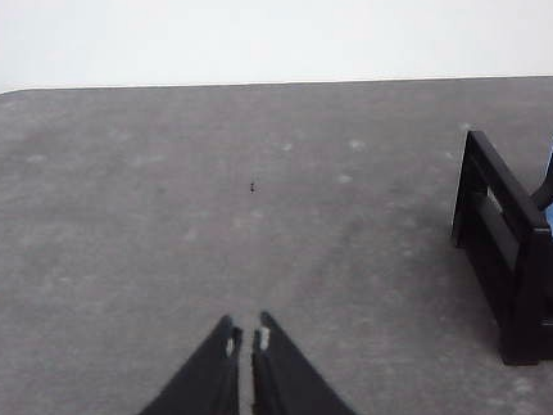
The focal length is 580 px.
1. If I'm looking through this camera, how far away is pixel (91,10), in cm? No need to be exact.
About 68 cm from the camera.
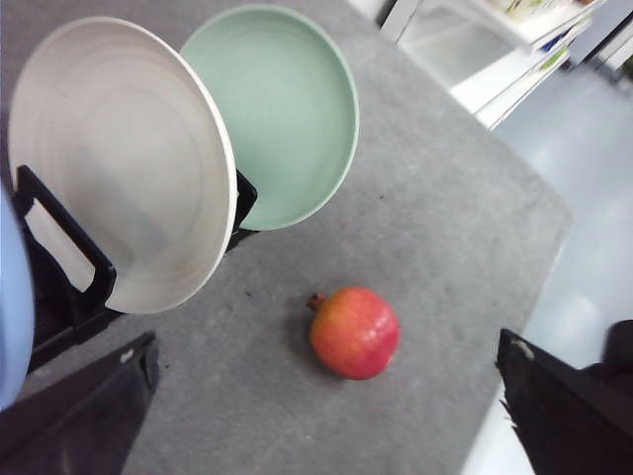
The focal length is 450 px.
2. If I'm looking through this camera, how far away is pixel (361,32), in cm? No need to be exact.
About 86 cm from the camera.
